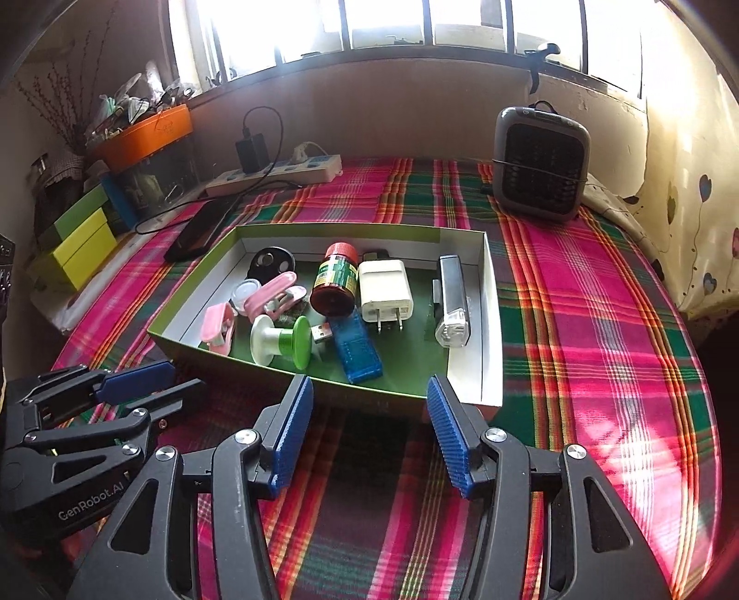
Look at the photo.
The distance from the camera to point (538, 299) is 20 centimetres.
Between point (132, 380) and point (603, 331), the more distant from the lens is point (603, 331).
Point (366, 430) has a depth from the camera of 15 centimetres.
Along the camera's viewing axis, point (314, 363) is 18 centimetres out.
The estimated depth of point (415, 152) from the camera is 45 centimetres.
